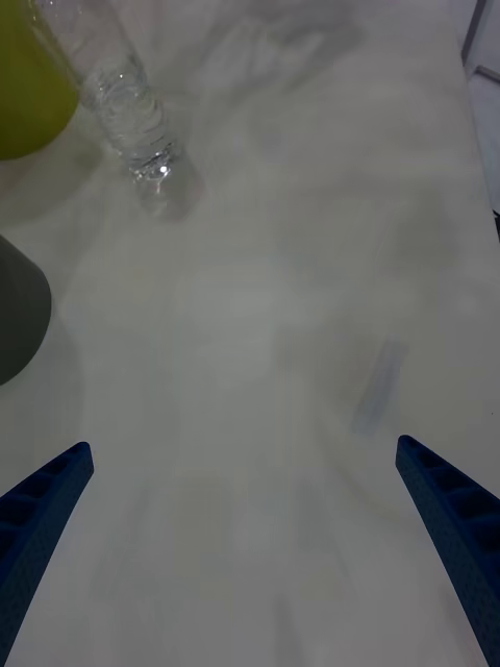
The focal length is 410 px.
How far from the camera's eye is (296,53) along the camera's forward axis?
464 mm

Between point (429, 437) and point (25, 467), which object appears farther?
point (25, 467)

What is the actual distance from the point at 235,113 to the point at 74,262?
241 mm

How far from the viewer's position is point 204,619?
0.299m

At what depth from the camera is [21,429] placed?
38.8 cm

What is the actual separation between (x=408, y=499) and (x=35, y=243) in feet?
1.479

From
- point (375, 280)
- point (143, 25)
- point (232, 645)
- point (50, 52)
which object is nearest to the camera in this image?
point (232, 645)

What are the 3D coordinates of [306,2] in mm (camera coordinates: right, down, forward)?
(69, -394, 479)

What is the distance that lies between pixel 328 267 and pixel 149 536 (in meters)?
0.274

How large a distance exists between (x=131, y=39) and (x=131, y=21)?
1.42 inches

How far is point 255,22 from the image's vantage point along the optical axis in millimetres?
488

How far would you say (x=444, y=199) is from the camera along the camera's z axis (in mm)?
370

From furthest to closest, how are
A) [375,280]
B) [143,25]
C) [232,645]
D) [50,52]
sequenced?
[143,25] → [50,52] → [375,280] → [232,645]

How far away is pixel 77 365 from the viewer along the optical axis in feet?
1.290

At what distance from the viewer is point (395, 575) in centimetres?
28.6

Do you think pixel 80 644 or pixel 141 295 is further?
pixel 141 295

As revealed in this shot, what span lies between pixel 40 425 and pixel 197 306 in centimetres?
18.7

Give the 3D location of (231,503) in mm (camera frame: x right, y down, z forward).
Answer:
(-13, 133, 322)

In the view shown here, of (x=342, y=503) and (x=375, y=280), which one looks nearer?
(x=342, y=503)

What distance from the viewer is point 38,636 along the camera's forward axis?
1.058ft

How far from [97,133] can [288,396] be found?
0.391m

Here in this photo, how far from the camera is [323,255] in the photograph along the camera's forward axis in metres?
0.376

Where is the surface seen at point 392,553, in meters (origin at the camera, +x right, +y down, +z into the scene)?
(0.103, 0.156, 0.290)
